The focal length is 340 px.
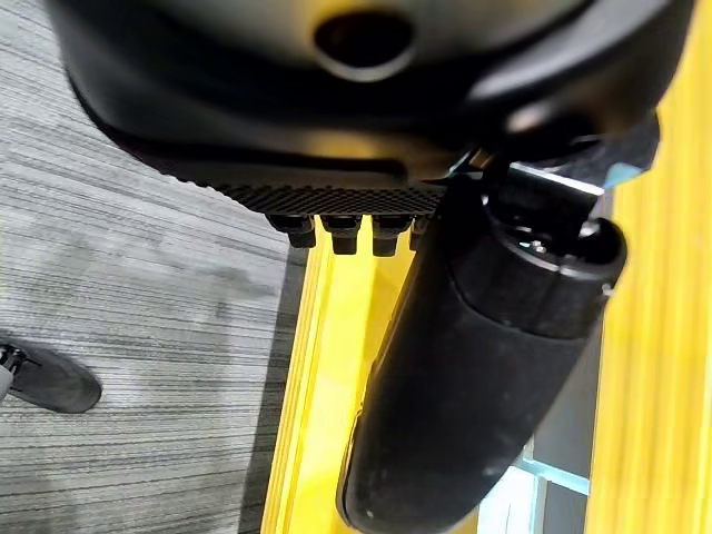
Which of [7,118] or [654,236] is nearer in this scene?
[654,236]

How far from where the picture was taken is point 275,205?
9.0cm

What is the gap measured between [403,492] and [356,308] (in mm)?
442

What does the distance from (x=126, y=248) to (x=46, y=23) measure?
0.33 meters

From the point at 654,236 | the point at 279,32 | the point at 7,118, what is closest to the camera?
the point at 279,32

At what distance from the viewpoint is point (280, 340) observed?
0.68 m

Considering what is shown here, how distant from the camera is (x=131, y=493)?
1.750 feet

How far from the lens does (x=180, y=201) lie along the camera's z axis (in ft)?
1.85

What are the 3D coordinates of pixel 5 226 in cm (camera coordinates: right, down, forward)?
(-48.8, -7.5, 44.2)

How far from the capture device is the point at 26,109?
17.75 inches

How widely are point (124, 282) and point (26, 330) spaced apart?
0.424ft

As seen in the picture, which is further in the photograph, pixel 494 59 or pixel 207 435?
pixel 207 435

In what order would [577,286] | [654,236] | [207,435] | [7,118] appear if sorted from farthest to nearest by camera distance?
[207,435], [7,118], [654,236], [577,286]

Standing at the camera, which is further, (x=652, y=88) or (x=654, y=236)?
(x=654, y=236)

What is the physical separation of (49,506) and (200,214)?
0.48 m

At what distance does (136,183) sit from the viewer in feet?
1.74

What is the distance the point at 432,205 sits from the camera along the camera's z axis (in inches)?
3.54

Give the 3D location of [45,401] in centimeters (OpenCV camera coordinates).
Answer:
(-43.1, 15.7, 44.2)

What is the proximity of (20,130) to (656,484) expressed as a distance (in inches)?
29.69

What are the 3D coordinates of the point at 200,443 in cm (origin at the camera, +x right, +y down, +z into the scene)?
(-30.0, 28.3, 59.5)

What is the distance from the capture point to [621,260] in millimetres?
67

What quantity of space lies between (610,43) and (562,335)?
2.04 inches

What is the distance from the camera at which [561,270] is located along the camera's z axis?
0.212ft
